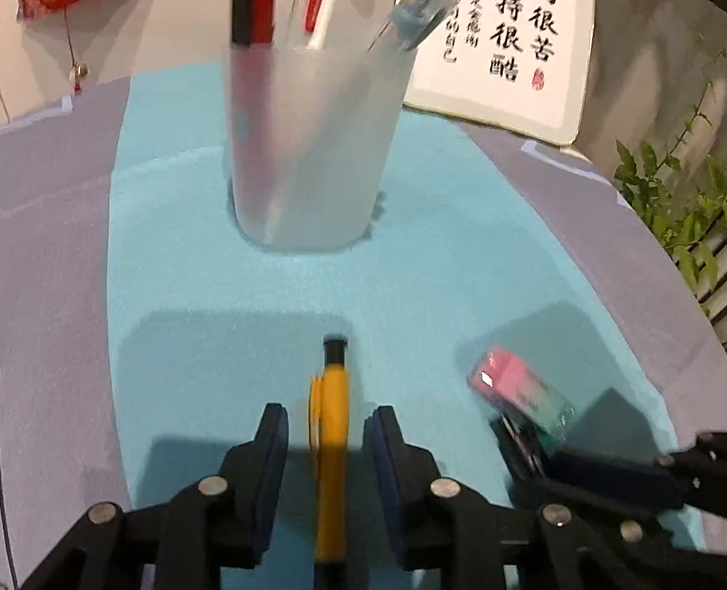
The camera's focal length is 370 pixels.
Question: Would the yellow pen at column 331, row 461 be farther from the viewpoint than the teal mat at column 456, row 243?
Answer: Nope

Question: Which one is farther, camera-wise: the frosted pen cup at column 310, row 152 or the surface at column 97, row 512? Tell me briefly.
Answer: The farther one is the frosted pen cup at column 310, row 152.

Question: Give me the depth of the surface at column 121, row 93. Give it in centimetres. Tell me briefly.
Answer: Roughly 24.6 centimetres.

